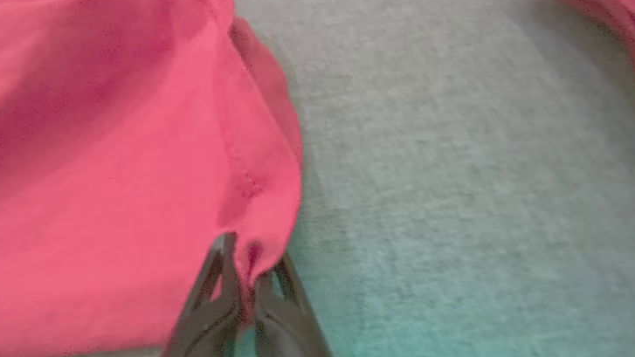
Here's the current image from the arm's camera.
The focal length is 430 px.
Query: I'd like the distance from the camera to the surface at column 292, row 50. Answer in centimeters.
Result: 15 cm
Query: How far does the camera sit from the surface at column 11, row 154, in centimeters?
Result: 11 cm
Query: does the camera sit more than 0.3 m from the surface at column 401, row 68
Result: nope
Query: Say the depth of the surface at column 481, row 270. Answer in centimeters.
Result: 10 cm
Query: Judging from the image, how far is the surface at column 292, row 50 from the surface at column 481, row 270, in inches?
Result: 4 in
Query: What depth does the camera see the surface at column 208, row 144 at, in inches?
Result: 5 in
